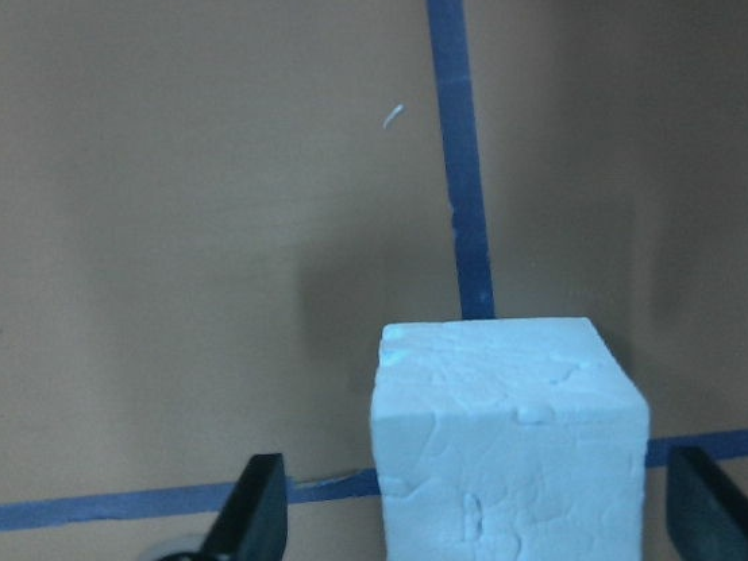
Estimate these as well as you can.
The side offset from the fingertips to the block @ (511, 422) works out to 0.006 metres to the right.
